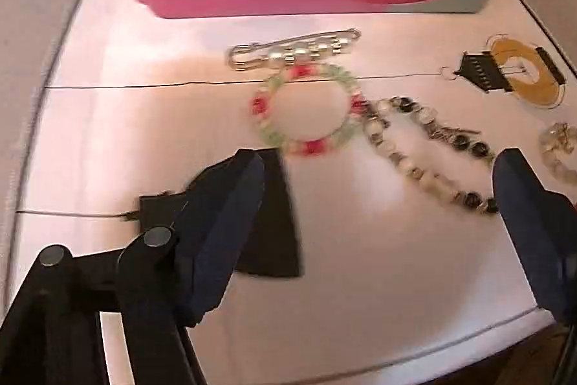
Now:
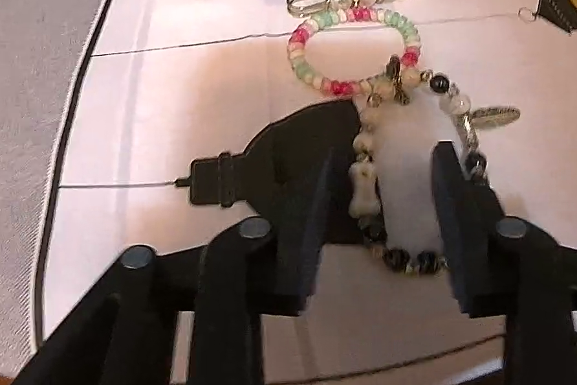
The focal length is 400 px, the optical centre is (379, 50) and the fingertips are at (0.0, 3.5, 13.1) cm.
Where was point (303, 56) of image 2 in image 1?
[240, 106]
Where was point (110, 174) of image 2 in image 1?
[67, 203]
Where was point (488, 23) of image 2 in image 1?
[409, 81]
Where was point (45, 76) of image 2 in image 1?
[8, 102]
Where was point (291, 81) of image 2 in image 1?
[230, 129]
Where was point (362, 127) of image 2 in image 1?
[286, 174]
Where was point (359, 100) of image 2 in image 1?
[287, 150]
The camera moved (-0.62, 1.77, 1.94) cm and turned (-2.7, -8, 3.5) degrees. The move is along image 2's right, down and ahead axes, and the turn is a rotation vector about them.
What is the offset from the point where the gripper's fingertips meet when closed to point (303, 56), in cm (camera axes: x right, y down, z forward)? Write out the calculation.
Match in image 1: (240, 106)
Lens distortion: too large to triangulate
Depth ≈ 16.3 cm
Right of the camera = (x - centre x) * depth / focal length = (303 - 379) * 16.3 / 400 = -3.1 cm
Down from the camera = (y - centre y) * depth / focal length = (56 - 50) * 16.3 / 400 = 0.2 cm
From the fingertips = (right, down, depth) - fingertips = (-3.1, 0.2, 16.3) - (0.0, 3.5, 13.1) = (-3.1, -3.3, 3.2) cm
Would closing now pinch that exact spot? no
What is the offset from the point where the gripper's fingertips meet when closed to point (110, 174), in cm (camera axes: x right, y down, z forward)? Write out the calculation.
Match in image 1: (67, 203)
Lens distortion: too large to triangulate
Depth ≈ 11.5 cm
Right of the camera ≈ -9.7 cm
Down from the camera ≈ 4.5 cm
From the fingertips = (right, down, depth) - fingertips = (-9.7, 4.5, 11.5) - (0.0, 3.5, 13.1) = (-9.7, 1.0, -1.6) cm
Would closing now pinch that exact spot? no
